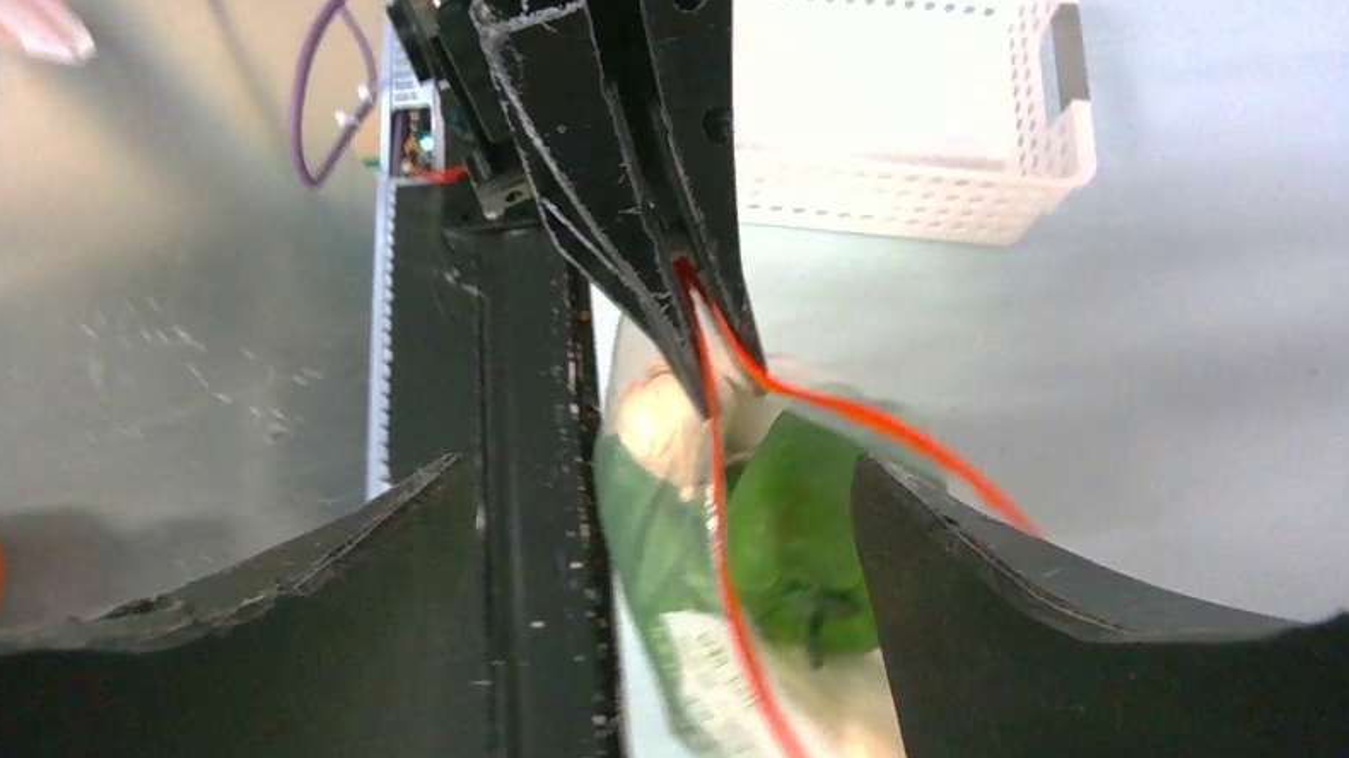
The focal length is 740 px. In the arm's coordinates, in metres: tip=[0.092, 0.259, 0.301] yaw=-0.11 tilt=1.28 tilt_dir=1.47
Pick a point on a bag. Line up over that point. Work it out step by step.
Bag: pixel (689, 535)
Going straight down, the gripper lands at: (667, 545)
Error right in the image: about 0.007 m
Error up in the image: about 0.002 m
Image right, in the arm's axes = (cos(yaw), sin(yaw)) = (cos(-0.11), sin(-0.11)) = (0.994, -0.110)
Image up, in the arm's axes = (-sin(yaw), cos(yaw)) = (0.110, 0.994)
Move = error right * image right + error up * image up = 0.007 * (0.994, -0.110) + 0.002 * (0.110, 0.994) = (0.007, 0.001) m
Goal = tip + move = (0.092, 0.259) + (0.007, 0.001) = (0.099, 0.260) m
Length of the move = sqrt(0.007^2 + 0.001^2) = 0.007 m
Lined up before the move (within 0.02 m)? 0.007 < 0.02, so yes
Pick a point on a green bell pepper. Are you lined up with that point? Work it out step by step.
Green bell pepper: pixel (798, 535)
Going straight down, the gripper lands at: (667, 545)
Error right in the image: about 0.038 m
Error up in the image: about -0.001 m
Image right, in the arm's axes = (cos(yaw), sin(yaw)) = (cos(-0.11), sin(-0.11)) = (0.994, -0.110)
Image up, in the arm's axes = (-sin(yaw), cos(yaw)) = (0.110, 0.994)
Move = error right * image right + error up * image up = 0.038 * (0.994, -0.110) + (-0.001) * (0.110, 0.994) = (0.038, -0.005) m
Goal = tip + move = (0.092, 0.259) + (0.038, -0.005) = (0.130, 0.254) m
Length of the move = sqrt(0.038^2 + (-0.005)^2) = 0.038 m
Lined up (within 0.02 m)? 0.038 >= 0.02, so no
